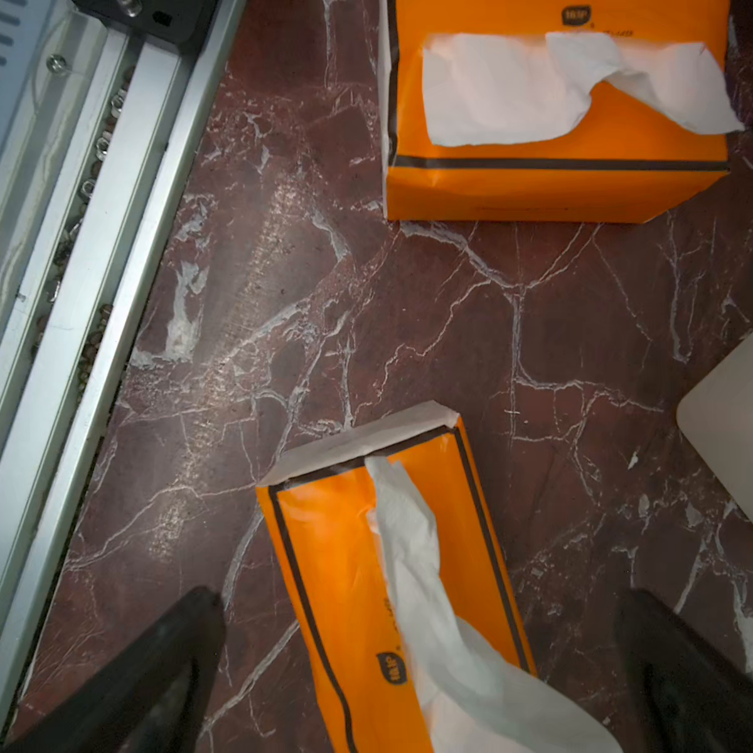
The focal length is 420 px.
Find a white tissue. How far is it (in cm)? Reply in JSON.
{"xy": [507, 90], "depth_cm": 17.3}
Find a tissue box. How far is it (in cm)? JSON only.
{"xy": [628, 165], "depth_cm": 18.3}
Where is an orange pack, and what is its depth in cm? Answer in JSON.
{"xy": [319, 490], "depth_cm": 16.8}
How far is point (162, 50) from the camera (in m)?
0.241
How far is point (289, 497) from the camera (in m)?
0.168
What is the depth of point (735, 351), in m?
0.255
